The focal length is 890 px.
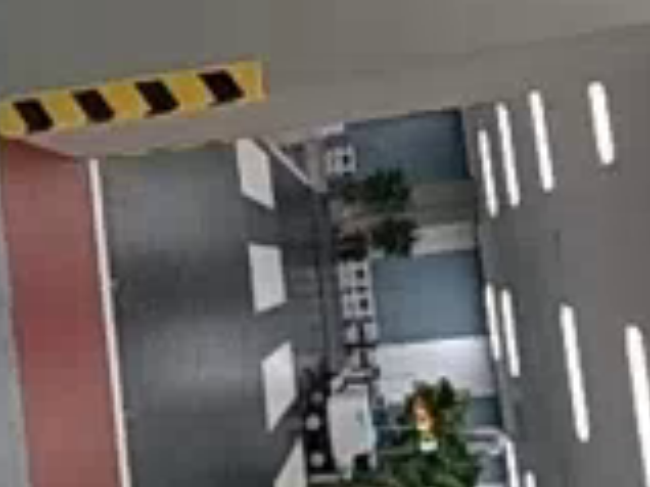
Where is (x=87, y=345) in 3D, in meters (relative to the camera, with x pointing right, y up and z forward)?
(-0.864, -0.373, 3.155)

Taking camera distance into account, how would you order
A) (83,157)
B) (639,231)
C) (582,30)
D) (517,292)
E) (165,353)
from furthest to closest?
(517,292) > (639,231) > (165,353) > (83,157) > (582,30)

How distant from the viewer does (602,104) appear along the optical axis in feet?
21.347

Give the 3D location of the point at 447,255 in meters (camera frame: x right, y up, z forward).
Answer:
(1.546, -0.147, 12.124)

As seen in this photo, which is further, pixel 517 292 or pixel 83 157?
pixel 517 292

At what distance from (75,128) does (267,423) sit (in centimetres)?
471.5

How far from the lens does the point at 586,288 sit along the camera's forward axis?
7.965m

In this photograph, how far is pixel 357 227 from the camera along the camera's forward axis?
11802 mm

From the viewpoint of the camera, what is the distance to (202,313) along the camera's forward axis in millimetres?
5090

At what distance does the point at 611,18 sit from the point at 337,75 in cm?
69.7

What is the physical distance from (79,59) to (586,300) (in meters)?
6.363

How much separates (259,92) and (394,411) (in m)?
8.968

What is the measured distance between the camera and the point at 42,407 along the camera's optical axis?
268.1cm

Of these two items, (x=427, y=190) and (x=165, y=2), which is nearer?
(x=165, y=2)

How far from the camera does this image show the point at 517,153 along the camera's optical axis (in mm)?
9732

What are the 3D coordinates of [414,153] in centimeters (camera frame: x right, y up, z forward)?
(110.4, 117.3, 1176.5)

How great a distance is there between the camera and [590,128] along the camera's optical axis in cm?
695.9

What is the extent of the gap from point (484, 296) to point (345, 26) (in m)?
9.925

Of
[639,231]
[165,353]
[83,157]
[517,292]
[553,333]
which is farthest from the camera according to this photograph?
[517,292]

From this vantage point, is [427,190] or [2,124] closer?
[2,124]

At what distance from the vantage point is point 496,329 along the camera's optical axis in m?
12.021

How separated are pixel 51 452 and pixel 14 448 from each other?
36.3cm

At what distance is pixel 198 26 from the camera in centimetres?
244.3
